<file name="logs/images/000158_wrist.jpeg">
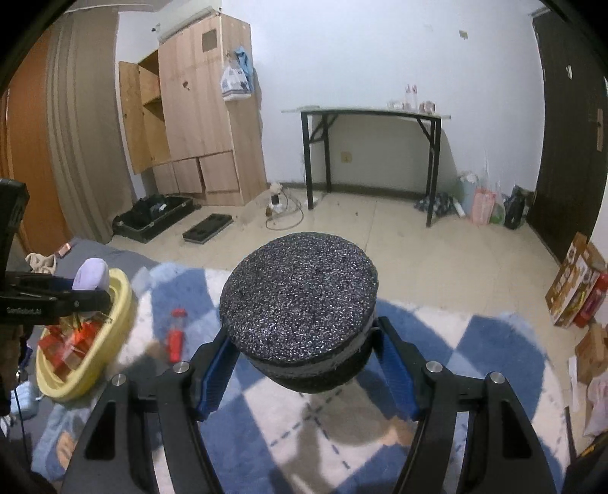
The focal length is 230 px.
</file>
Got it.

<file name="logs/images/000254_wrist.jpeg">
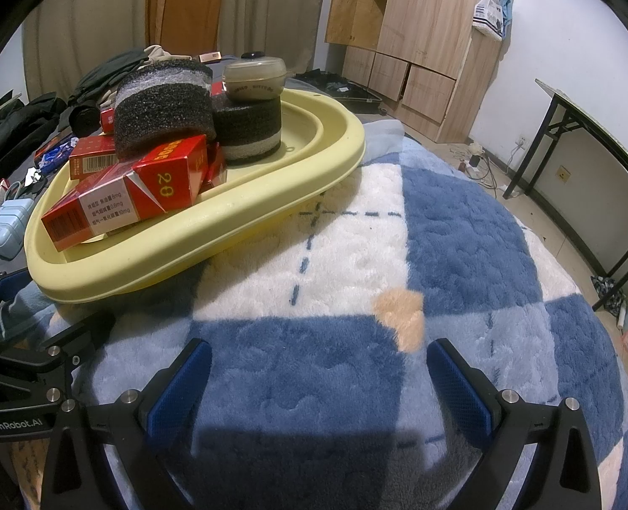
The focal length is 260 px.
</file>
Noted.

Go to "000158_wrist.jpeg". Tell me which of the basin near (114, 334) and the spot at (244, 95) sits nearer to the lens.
The basin near (114, 334).
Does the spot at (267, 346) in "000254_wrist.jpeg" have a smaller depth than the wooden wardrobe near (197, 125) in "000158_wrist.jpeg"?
Yes.
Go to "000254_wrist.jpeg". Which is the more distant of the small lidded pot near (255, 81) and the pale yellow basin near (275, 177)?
The small lidded pot.
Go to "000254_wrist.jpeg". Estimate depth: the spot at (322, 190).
0.15 metres.
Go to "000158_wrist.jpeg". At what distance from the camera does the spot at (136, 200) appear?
1.90 metres.
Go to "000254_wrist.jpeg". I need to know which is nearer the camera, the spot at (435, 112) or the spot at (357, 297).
The spot at (357, 297).
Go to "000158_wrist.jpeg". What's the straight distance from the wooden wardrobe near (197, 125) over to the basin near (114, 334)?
1.79 metres.
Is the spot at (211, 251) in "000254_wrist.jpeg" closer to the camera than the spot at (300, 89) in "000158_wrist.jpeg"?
Yes.
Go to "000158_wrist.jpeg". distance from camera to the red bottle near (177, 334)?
0.29 metres.
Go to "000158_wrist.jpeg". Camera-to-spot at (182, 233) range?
1.54 metres.
